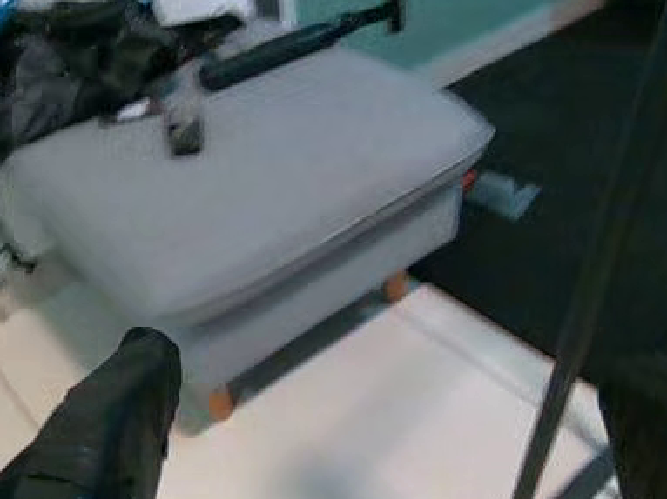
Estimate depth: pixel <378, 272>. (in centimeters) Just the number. 91.7
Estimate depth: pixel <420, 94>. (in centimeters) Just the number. 94.4
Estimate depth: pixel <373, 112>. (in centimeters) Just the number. 91.1
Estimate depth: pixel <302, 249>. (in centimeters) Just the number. 76.4
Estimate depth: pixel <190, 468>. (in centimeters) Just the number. 88.6
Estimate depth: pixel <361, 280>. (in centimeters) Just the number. 89.7
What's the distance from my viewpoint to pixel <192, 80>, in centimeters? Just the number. 97.7
